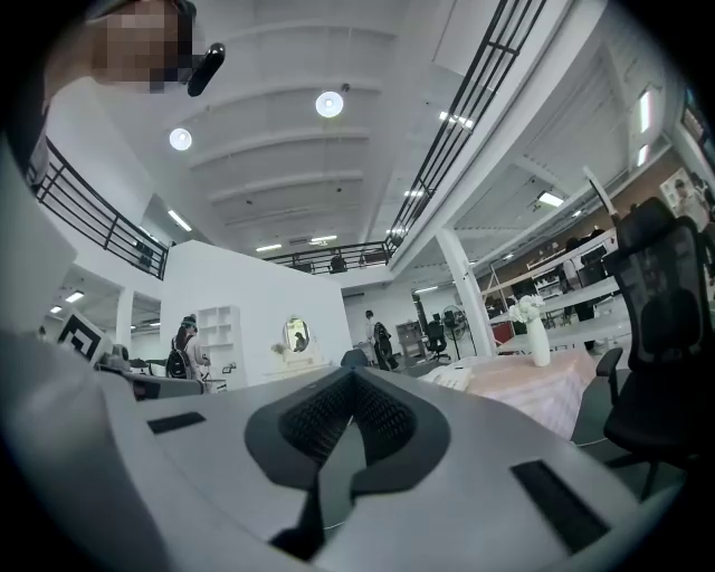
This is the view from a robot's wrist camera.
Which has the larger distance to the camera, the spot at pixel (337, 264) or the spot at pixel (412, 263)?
The spot at pixel (337, 264)

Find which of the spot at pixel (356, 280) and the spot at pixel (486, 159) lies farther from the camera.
The spot at pixel (356, 280)

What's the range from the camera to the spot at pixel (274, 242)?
8.18 m

